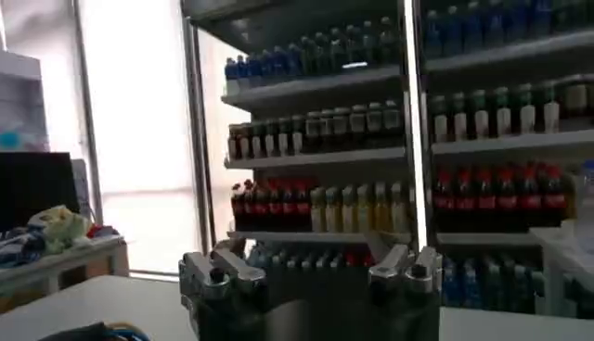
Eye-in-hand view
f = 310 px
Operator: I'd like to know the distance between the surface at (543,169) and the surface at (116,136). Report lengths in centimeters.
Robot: 304 centimeters.
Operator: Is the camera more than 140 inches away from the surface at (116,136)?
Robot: No.
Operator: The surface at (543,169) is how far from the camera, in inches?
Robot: 46 inches.
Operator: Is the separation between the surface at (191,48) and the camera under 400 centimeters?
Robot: Yes.
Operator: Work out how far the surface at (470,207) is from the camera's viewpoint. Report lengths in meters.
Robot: 1.18 meters.
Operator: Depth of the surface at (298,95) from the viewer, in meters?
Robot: 1.52 meters.
